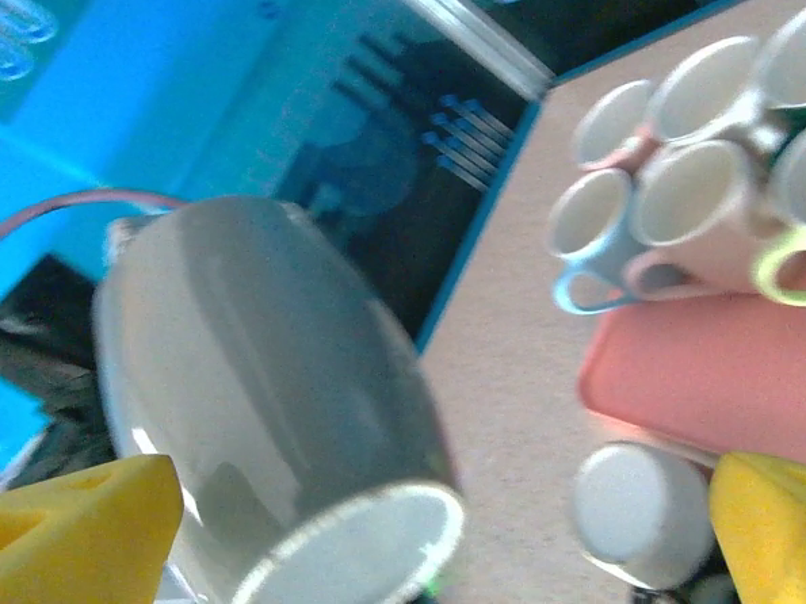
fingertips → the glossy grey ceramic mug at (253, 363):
2 inches
